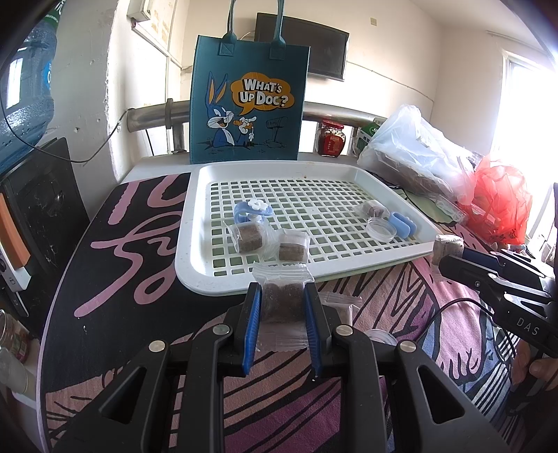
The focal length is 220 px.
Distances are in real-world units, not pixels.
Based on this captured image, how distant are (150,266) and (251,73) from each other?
0.424 meters

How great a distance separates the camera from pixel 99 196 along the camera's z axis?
0.341 m

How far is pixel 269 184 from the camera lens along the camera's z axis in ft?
1.092

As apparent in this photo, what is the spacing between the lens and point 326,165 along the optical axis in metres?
0.377

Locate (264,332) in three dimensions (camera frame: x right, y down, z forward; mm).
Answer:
(-9, 54, 110)

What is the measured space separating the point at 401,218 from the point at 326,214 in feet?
0.348

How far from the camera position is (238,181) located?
33.4 centimetres

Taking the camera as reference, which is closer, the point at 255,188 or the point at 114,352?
the point at 114,352

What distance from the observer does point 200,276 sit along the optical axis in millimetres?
144

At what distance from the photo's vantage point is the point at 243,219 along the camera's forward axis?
8.70 inches

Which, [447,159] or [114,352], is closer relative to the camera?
[114,352]

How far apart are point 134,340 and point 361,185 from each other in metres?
0.408

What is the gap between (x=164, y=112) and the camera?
40.0 centimetres

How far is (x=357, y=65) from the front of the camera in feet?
4.347

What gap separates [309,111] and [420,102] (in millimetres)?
2134

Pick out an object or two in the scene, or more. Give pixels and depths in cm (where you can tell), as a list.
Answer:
- white slotted tray (195, 265): 15.6 cm
- blue flower clip (253, 209): 22.5 cm
- clear round lid (380, 228)
- red bag (499, 199)
- jar (330, 138): 53.5 cm
- clear-wrapped brown snack packet (283, 300)

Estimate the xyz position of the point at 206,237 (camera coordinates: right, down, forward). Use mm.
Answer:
(-77, 4, 214)

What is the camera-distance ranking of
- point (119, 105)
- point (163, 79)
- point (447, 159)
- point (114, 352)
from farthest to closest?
point (163, 79), point (447, 159), point (119, 105), point (114, 352)
